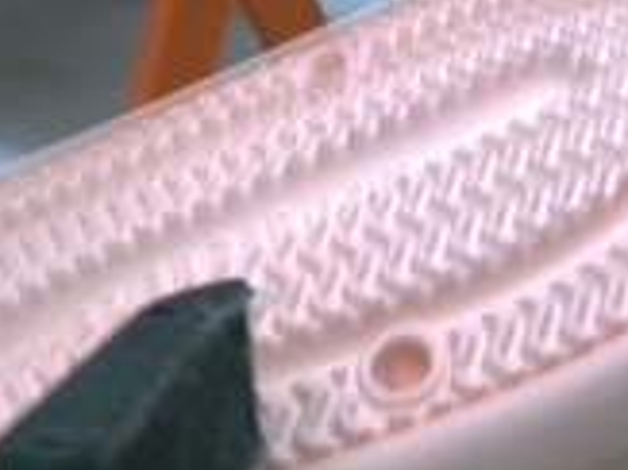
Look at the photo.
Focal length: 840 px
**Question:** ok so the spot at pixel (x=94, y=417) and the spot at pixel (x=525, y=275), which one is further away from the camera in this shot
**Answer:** the spot at pixel (x=525, y=275)

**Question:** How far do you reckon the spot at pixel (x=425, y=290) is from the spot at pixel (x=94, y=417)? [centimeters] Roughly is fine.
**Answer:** roughly 7 cm

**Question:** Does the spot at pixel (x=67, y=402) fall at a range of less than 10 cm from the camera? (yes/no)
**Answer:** yes

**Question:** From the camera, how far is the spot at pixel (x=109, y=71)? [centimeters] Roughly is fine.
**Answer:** roughly 33 cm

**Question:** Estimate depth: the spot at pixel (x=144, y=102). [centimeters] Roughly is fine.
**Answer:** roughly 24 cm

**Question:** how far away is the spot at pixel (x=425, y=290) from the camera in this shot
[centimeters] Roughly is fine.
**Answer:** roughly 13 cm

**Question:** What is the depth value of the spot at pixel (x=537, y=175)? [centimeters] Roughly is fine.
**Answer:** roughly 14 cm

